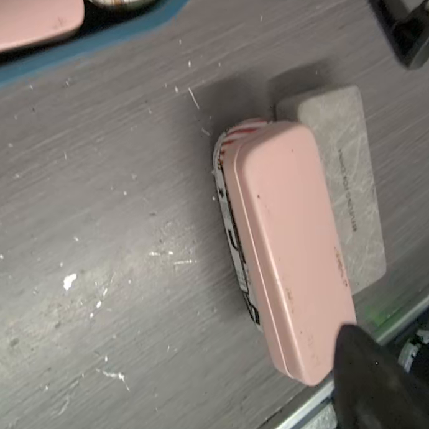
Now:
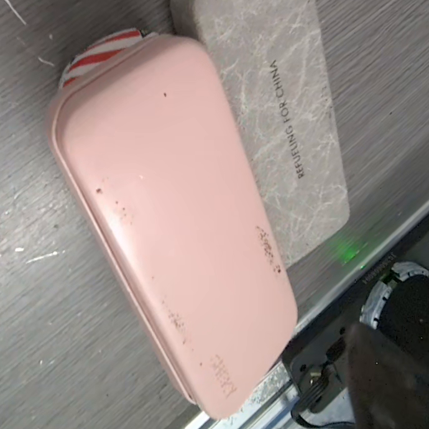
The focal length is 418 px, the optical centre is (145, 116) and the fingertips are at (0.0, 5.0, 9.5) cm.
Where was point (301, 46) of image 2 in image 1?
[356, 142]
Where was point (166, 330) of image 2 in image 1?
[282, 299]
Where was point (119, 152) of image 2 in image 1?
[269, 177]
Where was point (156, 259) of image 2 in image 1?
[281, 248]
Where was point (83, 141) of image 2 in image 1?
[252, 166]
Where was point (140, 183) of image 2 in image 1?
[277, 198]
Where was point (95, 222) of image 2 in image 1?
[247, 219]
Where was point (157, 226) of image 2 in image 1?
[283, 228]
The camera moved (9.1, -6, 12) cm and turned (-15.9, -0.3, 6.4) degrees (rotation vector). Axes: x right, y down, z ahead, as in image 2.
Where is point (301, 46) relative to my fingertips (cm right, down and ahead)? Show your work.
In image 1: (356, 142)
Lens distortion: small
Corrected for the turn = (356, 142) rotated by (15.9, 0.3, -6.4) degrees = (360, 0)
Shift in x = 360 - 301 = 59 px
Pixels from centre = 360 - 145 = 215 px
Depth = (focal length · move right - pixels from centre · move ahead) / shift = (418 · 9.1 - 215 · 12) / 59 = (3803.8 - 2580) / 59 = 1223.8 / 59 = 20.7 cm
Right of the camera ≈ 7.7 cm
Down from the camera ≈ -3.3 cm
From the fingertips = (right, down, depth) - fingertips = (7.7, -3.3, 20.7) - (0.0, 5.0, 9.5) = (7.7, -8.3, 11.2) cm
Between the fingers? no
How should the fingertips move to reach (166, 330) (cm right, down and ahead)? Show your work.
In image 1: (282, 299)
Lens distortion: small
Corrected for the turn = (282, 299) rotated by (15.9, 0.3, -6.4) degrees = (287, 158)
Shift in y = 158 - 330 = -172 px
Pixels from centre = 158 - 116 = 42 px
Depth = (focal length · move down - pixels from centre · move ahead) / shift = (418 · (-6) - 42 · 12) / (-172) = (-2508 - 504) / (-172) = -3012 / (-172) = 17.5 cm
Right of the camera ≈ 0.9 cm
Down from the camera ≈ 8.4 cm
From the fingertips = (right, down, depth) - fingertips = (0.9, 8.4, 17.5) - (0.0, 5.0, 9.5) = (0.9, 3.4, 8.0) cm
Between the fingers? no
